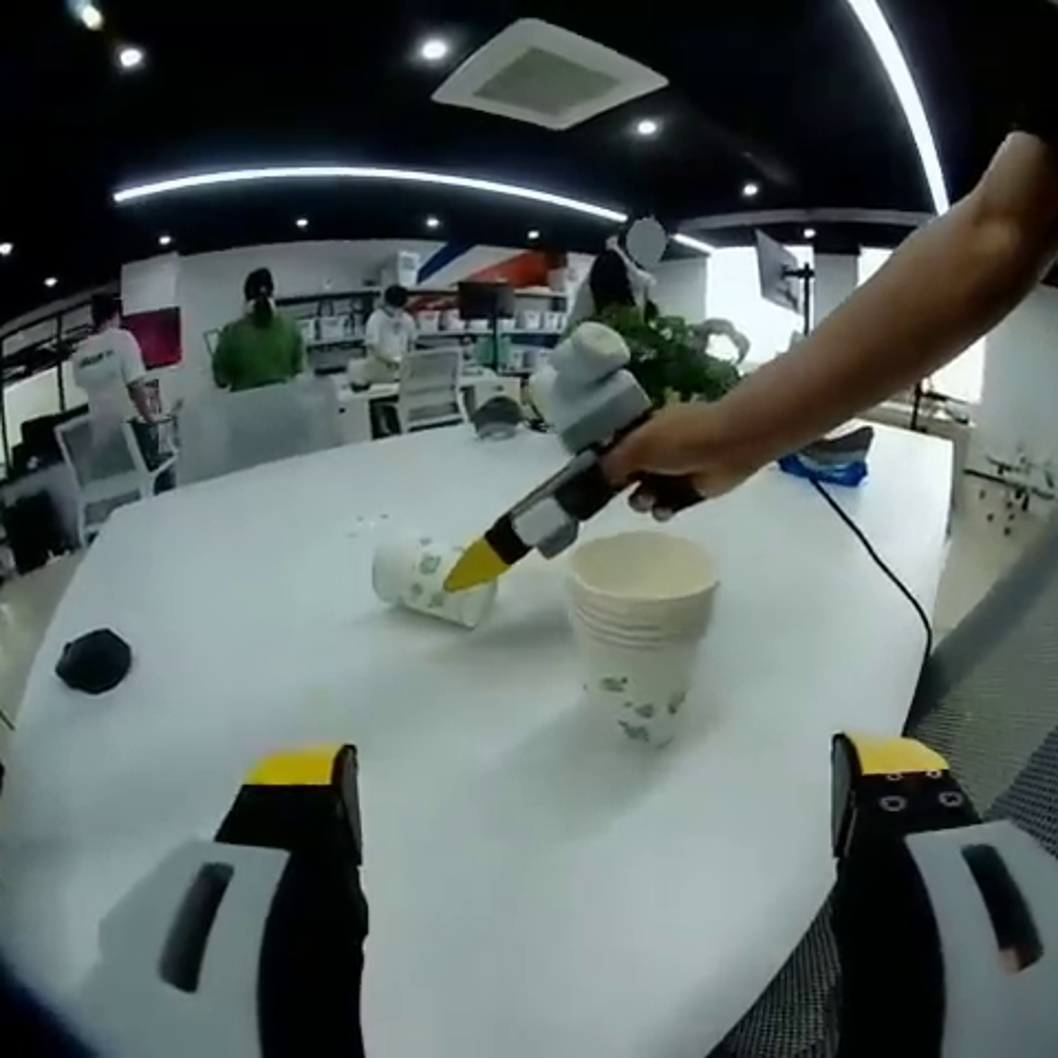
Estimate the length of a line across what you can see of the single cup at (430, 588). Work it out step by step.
True size ≈ 5.9 cm
Endpoints: (423, 614), (445, 542)
Apparent size = √((445 − 423)² + (614 − 542)²) = 75 px
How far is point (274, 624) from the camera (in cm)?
33.9
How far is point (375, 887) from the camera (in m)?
0.15
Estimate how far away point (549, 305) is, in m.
5.47
